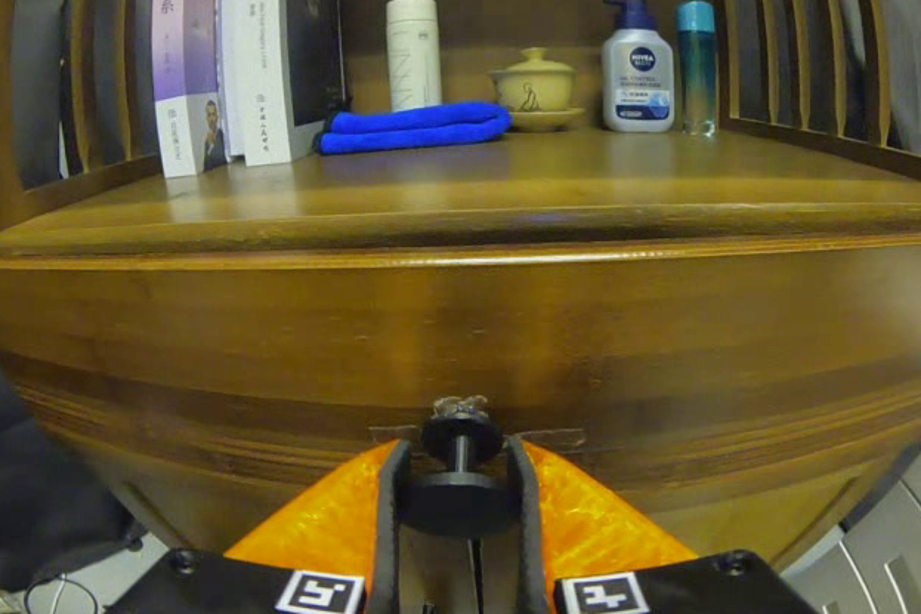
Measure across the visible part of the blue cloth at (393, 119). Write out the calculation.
True span ≈ 12.6 cm
Edge pixels: (329, 124), (506, 111)
Span in the image = √((506 - 329)² + (124 - 111)²) = 177 px
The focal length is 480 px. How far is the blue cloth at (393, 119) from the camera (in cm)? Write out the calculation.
Distance = focal length · true span / span in the image = 480 · 12.6 / 177 = 34.2 cm
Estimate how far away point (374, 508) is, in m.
0.099
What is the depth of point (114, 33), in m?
0.251
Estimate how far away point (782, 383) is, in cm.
14.6
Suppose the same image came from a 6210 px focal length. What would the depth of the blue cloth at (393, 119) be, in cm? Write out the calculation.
Distance = focal length · true span / span in the image = 6210 · 12.6 / 177 = 442.1 cm
